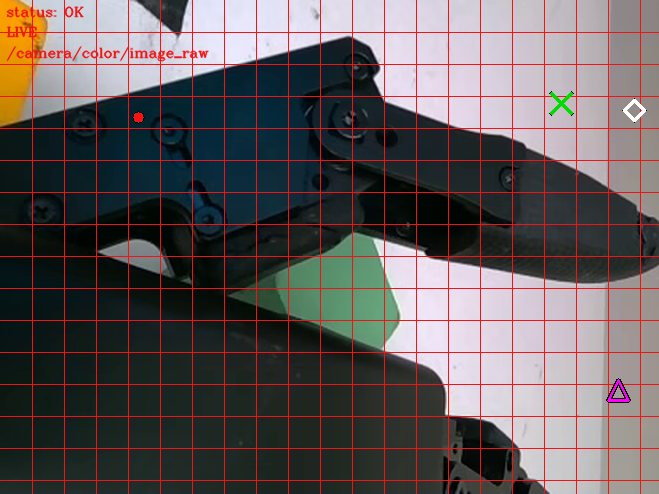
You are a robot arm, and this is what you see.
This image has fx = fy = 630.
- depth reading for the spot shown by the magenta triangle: 0.78 m
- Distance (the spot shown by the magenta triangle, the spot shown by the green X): 0.42 m
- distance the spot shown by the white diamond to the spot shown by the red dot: 1.00 m
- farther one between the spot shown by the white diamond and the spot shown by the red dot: The spot shown by the white diamond
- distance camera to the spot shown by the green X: 0.57 m
